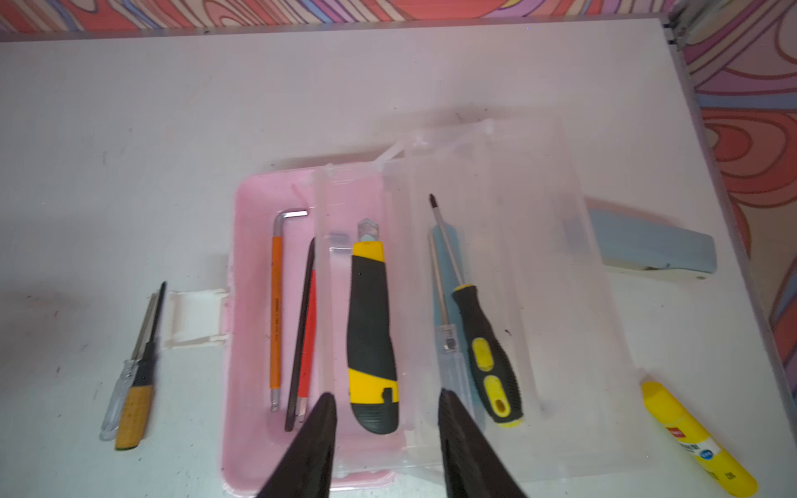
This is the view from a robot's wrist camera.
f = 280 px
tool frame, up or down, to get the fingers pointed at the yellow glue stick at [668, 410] down
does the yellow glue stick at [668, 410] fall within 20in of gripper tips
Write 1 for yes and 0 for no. 1
